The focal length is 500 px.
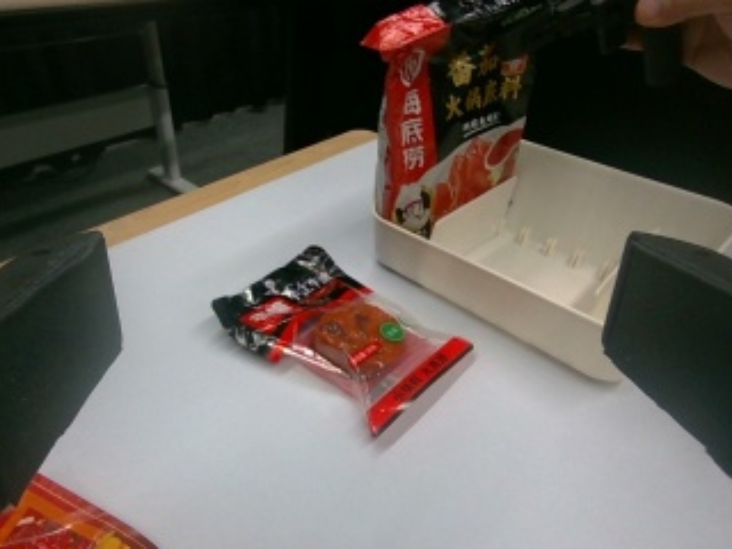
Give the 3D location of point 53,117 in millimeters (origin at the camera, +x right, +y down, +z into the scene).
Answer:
(-1019, -512, 1528)

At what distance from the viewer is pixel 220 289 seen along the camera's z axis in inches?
15.37

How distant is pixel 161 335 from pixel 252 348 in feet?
0.23

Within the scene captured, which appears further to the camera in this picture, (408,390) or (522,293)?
(522,293)

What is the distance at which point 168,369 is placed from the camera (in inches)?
12.52

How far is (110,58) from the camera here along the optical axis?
192.8cm

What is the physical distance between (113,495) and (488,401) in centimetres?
22.4

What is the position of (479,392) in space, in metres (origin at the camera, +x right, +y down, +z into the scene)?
(0.072, 0.076, 0.327)

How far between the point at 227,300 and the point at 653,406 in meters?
0.29

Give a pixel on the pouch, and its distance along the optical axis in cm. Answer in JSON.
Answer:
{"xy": [444, 117], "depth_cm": 37.8}

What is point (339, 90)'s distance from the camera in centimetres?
149.4

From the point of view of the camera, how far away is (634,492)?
10.98 inches

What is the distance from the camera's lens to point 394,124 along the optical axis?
1.173 ft

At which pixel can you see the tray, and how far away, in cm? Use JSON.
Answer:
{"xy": [486, 284], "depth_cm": 35.4}

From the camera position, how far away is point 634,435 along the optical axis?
311 mm

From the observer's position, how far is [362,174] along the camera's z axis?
1.923 ft

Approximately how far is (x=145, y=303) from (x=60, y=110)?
5.072 feet

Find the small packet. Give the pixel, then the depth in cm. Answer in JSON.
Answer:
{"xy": [348, 332], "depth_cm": 32.9}

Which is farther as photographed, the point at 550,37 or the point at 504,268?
the point at 504,268
